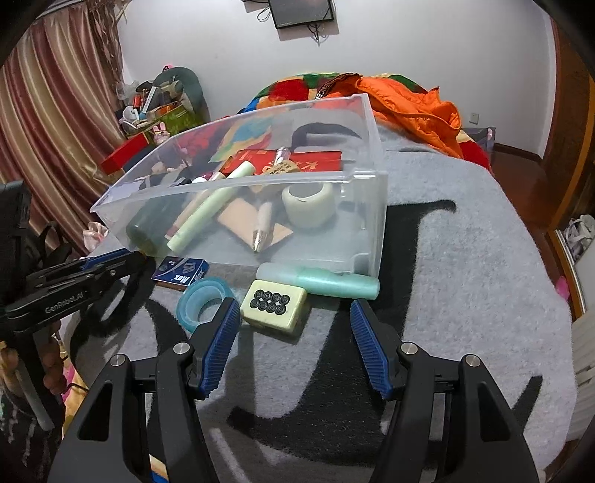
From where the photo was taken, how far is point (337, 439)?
77 millimetres

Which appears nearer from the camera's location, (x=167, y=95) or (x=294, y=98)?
(x=294, y=98)

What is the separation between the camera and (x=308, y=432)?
0.082 meters

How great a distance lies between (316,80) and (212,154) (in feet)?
2.332

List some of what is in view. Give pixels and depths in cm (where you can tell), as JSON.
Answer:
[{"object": "mint green tube", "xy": [327, 284], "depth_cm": 12.0}, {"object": "blue Max box", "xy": [180, 272], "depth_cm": 16.4}, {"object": "clear plastic bin", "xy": [372, 207]}, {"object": "blue tape ring", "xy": [202, 299]}, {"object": "mahjong tile", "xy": [273, 303], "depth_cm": 12.0}, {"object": "orange jacket", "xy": [416, 104], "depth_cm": 39.4}]

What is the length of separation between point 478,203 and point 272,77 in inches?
69.64

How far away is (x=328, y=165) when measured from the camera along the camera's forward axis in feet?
0.684

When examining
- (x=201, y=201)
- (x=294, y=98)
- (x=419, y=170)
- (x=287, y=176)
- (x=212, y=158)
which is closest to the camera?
(x=287, y=176)

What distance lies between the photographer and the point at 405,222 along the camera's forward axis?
0.156m

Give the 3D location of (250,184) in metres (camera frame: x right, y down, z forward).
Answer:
(-0.019, -0.028, 0.101)

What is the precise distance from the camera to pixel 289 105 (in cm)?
20.4

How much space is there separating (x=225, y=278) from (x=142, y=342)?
82mm

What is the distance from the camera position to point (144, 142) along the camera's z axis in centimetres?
102.3

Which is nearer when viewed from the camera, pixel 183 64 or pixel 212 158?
pixel 212 158

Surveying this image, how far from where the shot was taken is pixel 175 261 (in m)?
0.174

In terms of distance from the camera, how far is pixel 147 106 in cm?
132.6

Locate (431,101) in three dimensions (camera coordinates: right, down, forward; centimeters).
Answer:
(36.8, -38.5, 43.7)

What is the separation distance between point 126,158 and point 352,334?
1.338 m
